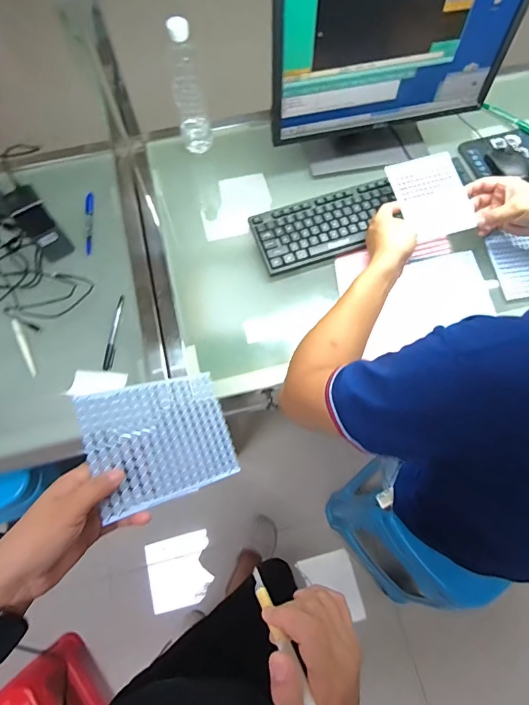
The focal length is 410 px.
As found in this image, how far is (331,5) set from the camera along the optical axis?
22.47 inches

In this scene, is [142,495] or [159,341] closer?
[142,495]

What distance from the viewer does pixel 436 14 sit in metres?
0.61

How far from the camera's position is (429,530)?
28.30 inches

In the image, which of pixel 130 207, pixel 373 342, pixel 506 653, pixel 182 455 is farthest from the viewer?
pixel 506 653

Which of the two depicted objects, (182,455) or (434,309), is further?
(434,309)

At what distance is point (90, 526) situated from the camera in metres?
0.37

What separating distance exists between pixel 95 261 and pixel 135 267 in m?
0.07

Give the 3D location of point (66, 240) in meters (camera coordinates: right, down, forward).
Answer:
(-0.356, -0.201, 0.742)

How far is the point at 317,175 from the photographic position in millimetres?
818

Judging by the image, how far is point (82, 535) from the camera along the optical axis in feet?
1.18

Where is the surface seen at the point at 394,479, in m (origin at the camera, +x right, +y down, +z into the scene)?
(0.257, 0.251, 0.814)

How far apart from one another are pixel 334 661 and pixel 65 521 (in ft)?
0.75

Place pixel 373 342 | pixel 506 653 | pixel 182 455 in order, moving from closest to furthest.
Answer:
1. pixel 182 455
2. pixel 373 342
3. pixel 506 653

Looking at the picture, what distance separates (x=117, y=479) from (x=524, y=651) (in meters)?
1.94

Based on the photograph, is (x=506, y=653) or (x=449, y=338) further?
(x=506, y=653)

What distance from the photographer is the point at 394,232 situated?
64.3 centimetres

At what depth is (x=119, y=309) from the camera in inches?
27.62

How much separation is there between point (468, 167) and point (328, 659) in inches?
33.23

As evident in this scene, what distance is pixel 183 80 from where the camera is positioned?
0.73m

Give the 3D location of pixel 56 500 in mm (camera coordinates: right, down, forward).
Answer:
(-170, 121, 336)

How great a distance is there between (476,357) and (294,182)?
0.57 m

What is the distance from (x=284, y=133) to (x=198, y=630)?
37.22 inches
